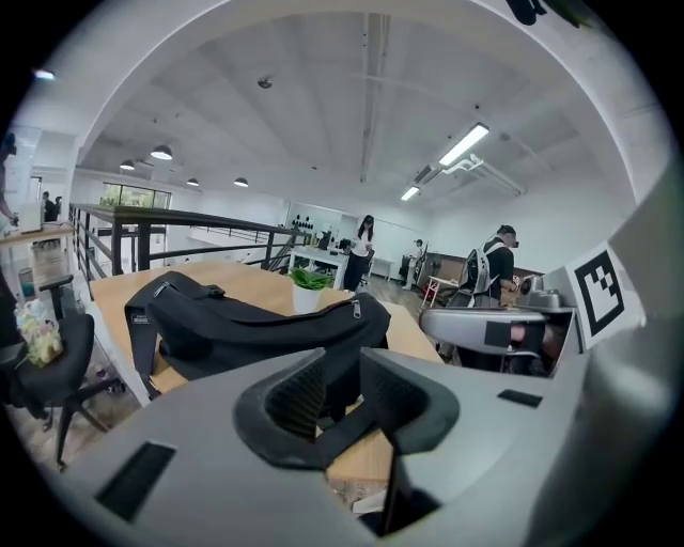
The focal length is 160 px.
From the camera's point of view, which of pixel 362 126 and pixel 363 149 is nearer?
pixel 362 126

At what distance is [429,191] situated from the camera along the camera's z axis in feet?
13.77

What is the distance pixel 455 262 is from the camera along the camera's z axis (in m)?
3.53

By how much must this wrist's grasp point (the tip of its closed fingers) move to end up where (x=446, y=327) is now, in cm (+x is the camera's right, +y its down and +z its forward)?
(7.6, -0.7, 0.5)

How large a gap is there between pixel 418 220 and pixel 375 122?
11.804 ft

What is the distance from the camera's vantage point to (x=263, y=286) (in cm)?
66.7

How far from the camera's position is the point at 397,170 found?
3981mm

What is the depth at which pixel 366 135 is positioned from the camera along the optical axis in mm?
2765

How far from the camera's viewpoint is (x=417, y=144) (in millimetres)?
2670

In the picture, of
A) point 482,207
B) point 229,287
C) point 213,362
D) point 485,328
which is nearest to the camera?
point 485,328

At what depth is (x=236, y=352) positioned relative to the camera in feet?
0.67

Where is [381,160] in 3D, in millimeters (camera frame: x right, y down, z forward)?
(991, -2919, 3726)

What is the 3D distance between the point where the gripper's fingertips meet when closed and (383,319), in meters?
0.14

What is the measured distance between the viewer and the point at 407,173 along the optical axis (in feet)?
12.94

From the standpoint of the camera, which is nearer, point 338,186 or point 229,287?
point 229,287

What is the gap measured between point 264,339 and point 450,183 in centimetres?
473.3

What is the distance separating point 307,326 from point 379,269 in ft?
17.89

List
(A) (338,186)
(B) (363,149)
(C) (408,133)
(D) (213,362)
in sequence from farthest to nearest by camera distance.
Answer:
1. (A) (338,186)
2. (B) (363,149)
3. (C) (408,133)
4. (D) (213,362)

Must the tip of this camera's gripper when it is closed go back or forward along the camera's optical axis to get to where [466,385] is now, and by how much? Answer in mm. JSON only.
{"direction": "back", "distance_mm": 63}

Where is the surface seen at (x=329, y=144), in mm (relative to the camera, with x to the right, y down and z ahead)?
(-356, -3262, 3532)

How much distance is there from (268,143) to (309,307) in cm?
527.9

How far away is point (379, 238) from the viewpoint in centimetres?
541.0

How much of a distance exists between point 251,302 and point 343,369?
0.45 metres

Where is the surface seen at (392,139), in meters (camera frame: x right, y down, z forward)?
(1.034, -2.770, 2.758)

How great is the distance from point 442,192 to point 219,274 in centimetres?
526.3

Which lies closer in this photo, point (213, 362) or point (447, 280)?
point (213, 362)

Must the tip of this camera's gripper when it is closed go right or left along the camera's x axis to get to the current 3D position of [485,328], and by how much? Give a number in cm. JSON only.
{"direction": "right", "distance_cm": 9.6}
